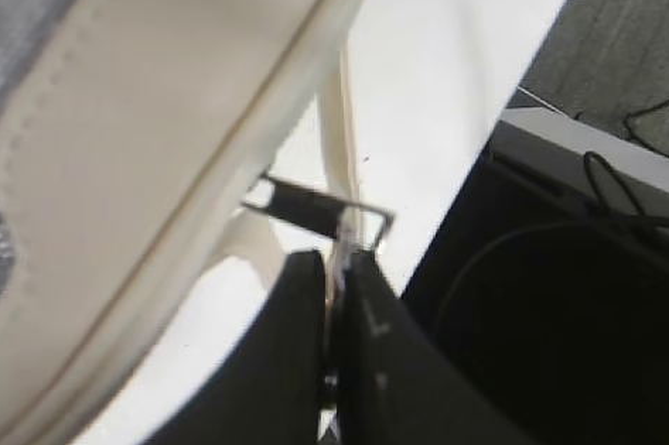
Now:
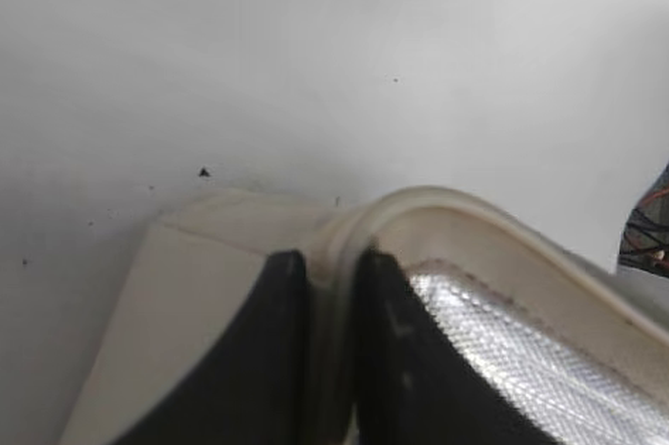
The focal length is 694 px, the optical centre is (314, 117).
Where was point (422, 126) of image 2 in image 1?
out of view
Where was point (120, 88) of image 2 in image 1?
out of view
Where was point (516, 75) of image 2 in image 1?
out of view
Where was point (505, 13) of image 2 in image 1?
out of view
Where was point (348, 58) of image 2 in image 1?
out of view
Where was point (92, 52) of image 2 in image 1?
out of view
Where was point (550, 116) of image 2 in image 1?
out of view
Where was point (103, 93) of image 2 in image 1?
out of view
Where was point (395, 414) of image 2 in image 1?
on the gripper
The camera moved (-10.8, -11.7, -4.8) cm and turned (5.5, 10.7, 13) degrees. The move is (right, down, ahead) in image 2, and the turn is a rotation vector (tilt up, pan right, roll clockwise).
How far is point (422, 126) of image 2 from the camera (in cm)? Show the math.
In image 1: out of view, so can't triangulate
Estimated depth ≈ 30.3 cm
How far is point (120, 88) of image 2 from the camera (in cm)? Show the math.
In image 1: out of view, so can't triangulate
Estimated depth ≈ 26.2 cm
